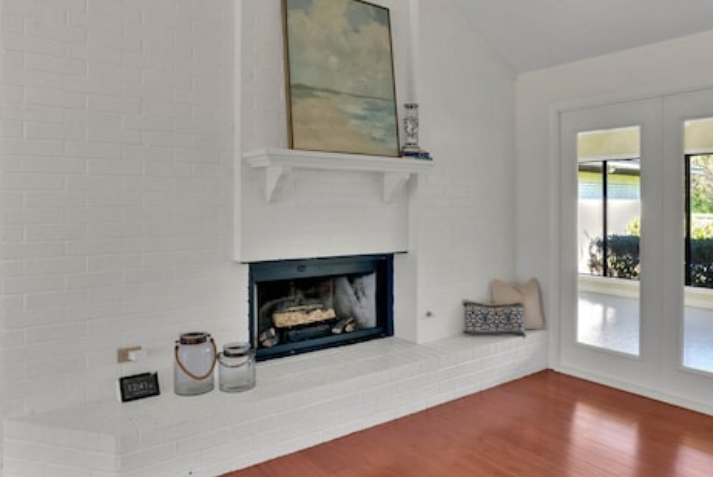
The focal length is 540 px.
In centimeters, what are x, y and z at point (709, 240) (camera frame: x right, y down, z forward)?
(227, 1, 338)

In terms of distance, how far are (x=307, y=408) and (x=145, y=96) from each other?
1.91 metres

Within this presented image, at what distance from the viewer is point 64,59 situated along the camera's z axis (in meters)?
2.74

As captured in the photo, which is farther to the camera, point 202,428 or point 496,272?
point 496,272

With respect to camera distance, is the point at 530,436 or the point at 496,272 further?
the point at 496,272

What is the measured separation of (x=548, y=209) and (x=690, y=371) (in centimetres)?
151

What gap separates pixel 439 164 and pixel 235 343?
6.39 ft

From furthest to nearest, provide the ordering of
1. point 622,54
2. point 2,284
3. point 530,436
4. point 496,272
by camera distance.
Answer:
point 496,272 > point 622,54 > point 530,436 > point 2,284

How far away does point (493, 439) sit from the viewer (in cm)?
312

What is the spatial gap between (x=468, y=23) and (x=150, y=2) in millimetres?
2358

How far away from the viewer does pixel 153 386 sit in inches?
116

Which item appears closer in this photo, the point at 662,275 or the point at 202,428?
the point at 202,428

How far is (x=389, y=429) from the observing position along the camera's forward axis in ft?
10.8

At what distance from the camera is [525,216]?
4.50m

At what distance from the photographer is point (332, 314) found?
3.97 meters

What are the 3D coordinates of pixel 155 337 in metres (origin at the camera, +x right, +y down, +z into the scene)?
(-1.09, 0.53, 3.05)

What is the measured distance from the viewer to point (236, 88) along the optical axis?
322 cm

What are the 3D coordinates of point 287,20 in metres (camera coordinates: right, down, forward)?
(-0.42, -1.35, 3.34)

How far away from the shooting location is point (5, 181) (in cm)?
264

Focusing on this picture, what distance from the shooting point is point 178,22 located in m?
3.04

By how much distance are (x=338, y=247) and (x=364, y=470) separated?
1.44 metres

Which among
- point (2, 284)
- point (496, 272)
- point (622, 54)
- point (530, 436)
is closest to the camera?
point (2, 284)

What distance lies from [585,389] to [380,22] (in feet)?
9.84
